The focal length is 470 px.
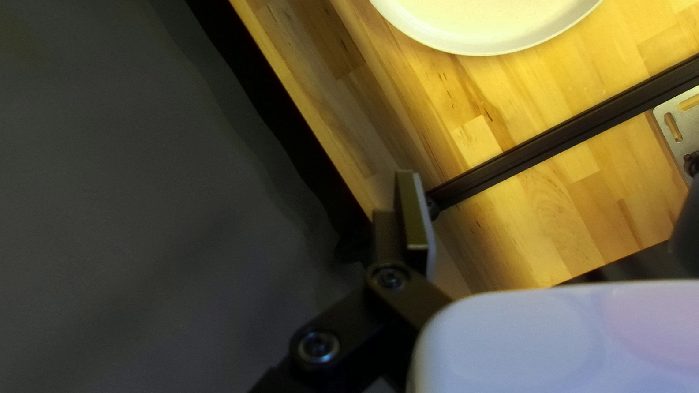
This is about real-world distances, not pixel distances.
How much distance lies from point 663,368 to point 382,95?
413 mm

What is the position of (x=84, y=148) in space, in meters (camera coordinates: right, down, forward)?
(-0.206, -0.037, 0.367)

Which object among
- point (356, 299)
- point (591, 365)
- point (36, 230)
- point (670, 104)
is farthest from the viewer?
point (670, 104)

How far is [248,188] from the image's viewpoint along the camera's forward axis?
1.757 feet

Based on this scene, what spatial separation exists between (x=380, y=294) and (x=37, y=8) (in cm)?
43.2

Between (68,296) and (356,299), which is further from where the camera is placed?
(68,296)

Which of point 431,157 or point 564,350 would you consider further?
point 431,157

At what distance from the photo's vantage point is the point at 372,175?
48.9 cm

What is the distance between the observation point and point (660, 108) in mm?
418

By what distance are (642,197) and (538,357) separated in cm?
46.0

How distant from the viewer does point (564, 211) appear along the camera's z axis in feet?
1.53

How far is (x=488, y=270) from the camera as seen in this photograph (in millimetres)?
504

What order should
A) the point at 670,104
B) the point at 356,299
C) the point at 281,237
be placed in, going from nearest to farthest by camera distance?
1. the point at 356,299
2. the point at 670,104
3. the point at 281,237

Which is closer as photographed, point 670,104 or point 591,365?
point 591,365

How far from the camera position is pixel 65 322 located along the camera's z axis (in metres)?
0.29

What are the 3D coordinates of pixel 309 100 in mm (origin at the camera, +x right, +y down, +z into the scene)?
(-40, -97, 473)

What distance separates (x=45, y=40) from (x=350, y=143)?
0.904ft

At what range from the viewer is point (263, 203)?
0.55 metres

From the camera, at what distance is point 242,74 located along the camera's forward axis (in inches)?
24.14

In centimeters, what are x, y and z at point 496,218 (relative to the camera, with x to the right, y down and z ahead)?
(15.2, 2.3, 48.2)

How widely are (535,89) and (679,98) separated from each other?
12.3cm

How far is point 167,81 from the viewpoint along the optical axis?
0.50m

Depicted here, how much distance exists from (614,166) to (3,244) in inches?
19.30
